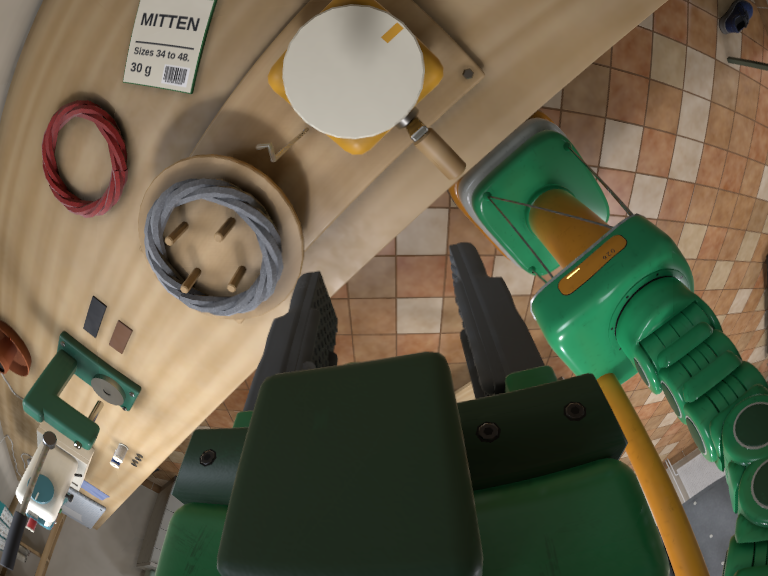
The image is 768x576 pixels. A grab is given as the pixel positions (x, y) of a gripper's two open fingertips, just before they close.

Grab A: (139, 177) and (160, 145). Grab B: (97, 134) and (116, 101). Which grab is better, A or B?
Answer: B

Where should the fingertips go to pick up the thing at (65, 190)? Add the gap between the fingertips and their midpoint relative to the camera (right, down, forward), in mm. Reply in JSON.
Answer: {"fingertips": [[97, 190], [108, 218]], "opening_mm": 43, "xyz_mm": [-379, -113, 386]}

